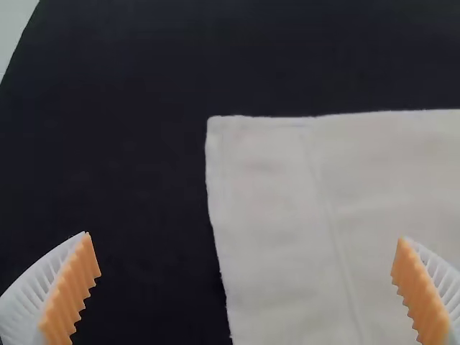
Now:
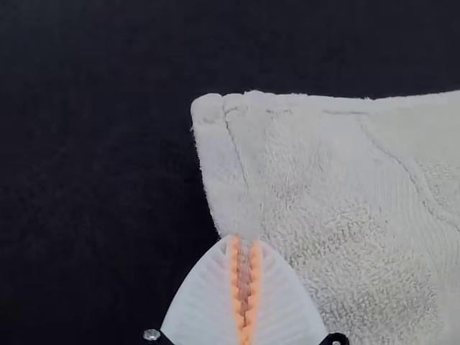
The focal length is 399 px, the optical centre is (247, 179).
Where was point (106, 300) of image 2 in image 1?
[150, 200]
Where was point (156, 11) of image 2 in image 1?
[208, 53]
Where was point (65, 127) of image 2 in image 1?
[144, 111]
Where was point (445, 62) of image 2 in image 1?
[397, 106]
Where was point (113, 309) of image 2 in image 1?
[153, 204]
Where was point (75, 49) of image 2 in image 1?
[155, 68]
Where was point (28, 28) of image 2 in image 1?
[123, 46]
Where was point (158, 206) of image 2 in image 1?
[190, 158]
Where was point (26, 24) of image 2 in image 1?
[122, 43]
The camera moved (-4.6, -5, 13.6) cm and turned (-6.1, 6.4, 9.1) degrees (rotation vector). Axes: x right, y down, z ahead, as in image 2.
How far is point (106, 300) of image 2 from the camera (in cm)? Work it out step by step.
Match in image 1: (150, 200)
Lens distortion: too large to triangulate
Depth ≈ 14.5 cm
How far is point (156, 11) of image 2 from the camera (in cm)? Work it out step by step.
Match in image 1: (208, 53)
Lens distortion: too large to triangulate
Depth ≈ 22.4 cm
